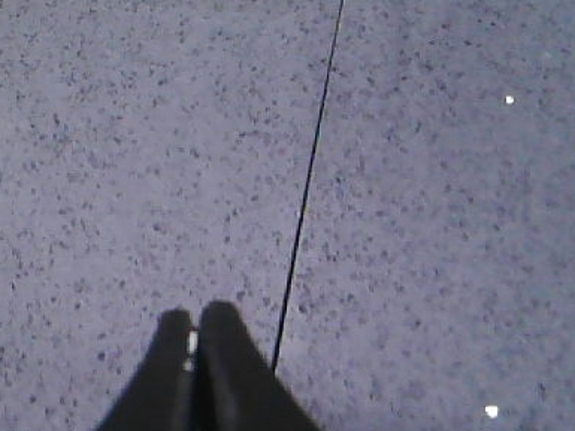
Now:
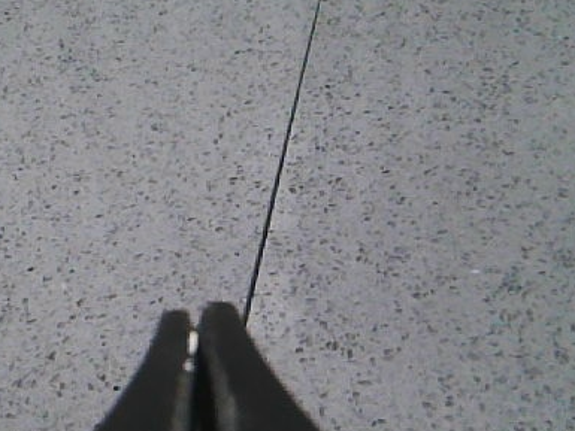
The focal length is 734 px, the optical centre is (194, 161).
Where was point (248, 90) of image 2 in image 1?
[254, 183]
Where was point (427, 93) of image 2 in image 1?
[443, 192]
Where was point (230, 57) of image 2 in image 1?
[235, 141]
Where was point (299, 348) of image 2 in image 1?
out of view
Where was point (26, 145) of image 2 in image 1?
[22, 248]
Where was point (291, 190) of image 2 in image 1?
[301, 312]
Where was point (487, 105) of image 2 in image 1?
[506, 209]
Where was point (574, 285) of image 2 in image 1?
out of view
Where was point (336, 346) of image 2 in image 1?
out of view
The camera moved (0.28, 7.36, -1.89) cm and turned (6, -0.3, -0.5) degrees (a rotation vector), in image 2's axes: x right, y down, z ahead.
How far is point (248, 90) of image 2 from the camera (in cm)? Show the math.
Match in image 1: (254, 183)
Lens distortion: small
Corrected for the turn = (254, 183) rotated by (-6, 0.3, 0.5) degrees = (258, 261)
Disparity in y = 261 - 90 = 171 px
Pixels from centre = 261 - 161 = 100 px
Depth = (focal length · move down - pixels from centre · move ahead) / disparity = (734 · 7.36 - 100 · (-1.89)) / 171 = (5402.24 - (-189)) / 171 = 5591.24 / 171 = 32.7 cm
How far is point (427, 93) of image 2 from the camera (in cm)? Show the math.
Match in image 1: (443, 192)
Lens distortion: small
Corrected for the turn = (443, 192) rotated by (-6, 0.3, 0.5) degrees = (449, 272)
Disparity in y = 272 - 93 = 179 px
Pixels from centre = 272 - 161 = 111 px
Depth = (focal length · move down - pixels from centre · move ahead) / disparity = (734 · 7.36 - 111 · (-1.89)) / 179 = (5402.24 - (-209.79)) / 179 = 5612.03 / 179 = 31.4 cm
